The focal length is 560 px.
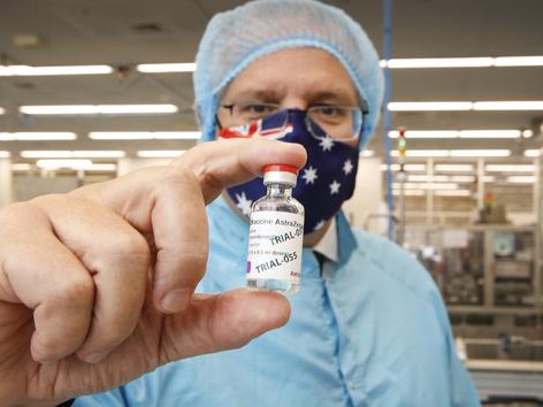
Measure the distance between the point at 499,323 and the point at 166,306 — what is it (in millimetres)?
6514

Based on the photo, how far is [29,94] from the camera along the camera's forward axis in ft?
27.2

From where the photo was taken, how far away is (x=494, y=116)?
885 cm

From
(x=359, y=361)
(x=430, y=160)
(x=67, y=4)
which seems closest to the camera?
(x=359, y=361)

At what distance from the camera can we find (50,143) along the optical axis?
11.6m

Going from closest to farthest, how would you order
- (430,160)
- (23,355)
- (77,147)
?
(23,355)
(430,160)
(77,147)

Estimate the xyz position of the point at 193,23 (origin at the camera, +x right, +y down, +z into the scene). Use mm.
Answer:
(-782, -1813, 5651)

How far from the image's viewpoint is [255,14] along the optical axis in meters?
1.38

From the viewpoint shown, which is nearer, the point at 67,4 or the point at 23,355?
the point at 23,355

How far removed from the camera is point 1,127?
33.2 feet

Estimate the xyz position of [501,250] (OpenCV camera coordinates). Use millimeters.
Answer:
(2609, 530, 6413)

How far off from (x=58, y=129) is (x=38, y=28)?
4778 mm

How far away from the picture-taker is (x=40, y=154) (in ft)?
41.6

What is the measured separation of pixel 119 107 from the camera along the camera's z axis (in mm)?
8860

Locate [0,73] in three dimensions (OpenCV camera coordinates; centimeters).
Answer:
(-359, -173, 740)

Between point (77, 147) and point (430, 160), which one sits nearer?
point (430, 160)

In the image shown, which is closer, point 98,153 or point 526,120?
point 526,120

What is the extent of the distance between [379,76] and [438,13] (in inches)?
172

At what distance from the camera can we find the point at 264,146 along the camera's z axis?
0.66m

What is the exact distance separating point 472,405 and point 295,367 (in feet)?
1.81

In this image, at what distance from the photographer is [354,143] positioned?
1.26 m

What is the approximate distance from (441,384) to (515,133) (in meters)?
9.43

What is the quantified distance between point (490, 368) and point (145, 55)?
5375 mm
